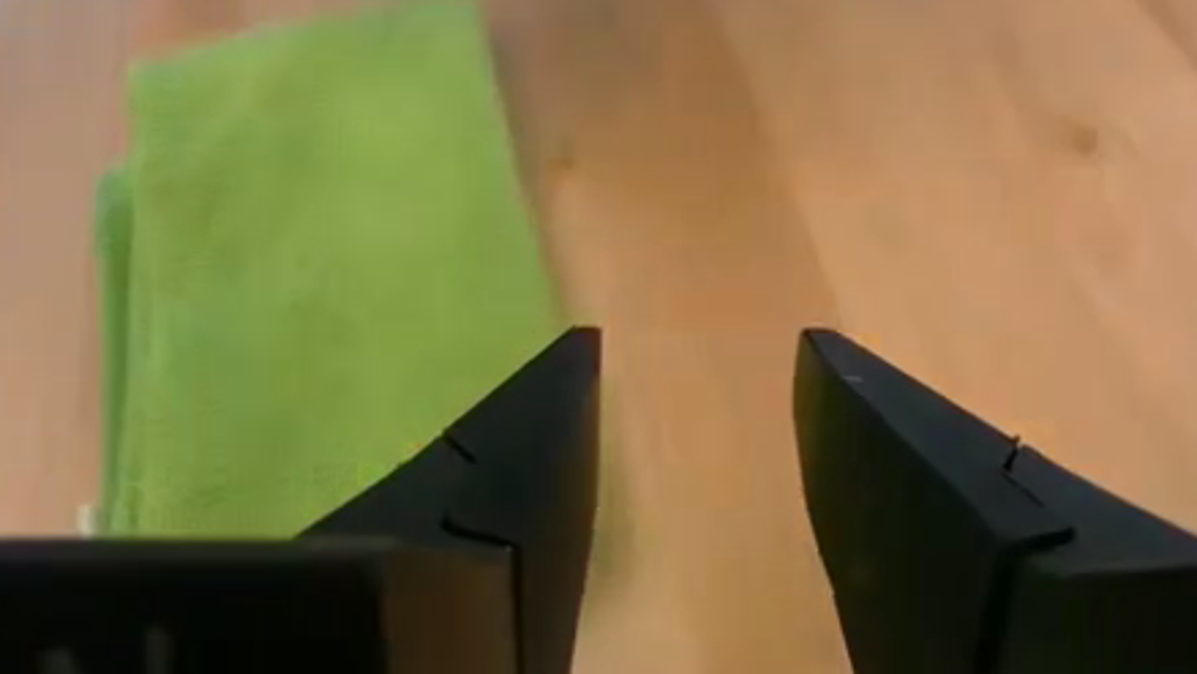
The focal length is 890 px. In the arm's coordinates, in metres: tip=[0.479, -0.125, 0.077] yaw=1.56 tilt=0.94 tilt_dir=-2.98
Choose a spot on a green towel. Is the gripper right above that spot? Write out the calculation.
Green towel: at (293, 268)
Going straight down, the gripper lands at: (772, 527)
Offset right in the image: about -0.106 m
Offset up in the image: about 0.060 m
Image right, in the arm's axes = (cos(yaw), sin(yaw)) = (cos(1.56), sin(1.56)) = (0.011, 1.000)
Image up, in the arm's axes = (-sin(yaw), cos(yaw)) = (-1.000, 0.011)
Move = offset right * image right + offset up * image up = -0.106 * (0.011, 1.000) + 0.060 * (-1.000, 0.011) = (-0.061, -0.105) m
Target = tip + move = (0.479, -0.125) + (-0.061, -0.105) = (0.418, -0.230) m
Length of the move = sqrt((-0.061)^2 + (-0.105)^2) = 0.121 m
Lined up (within 0.02 m)? 0.121 >= 0.02, so no
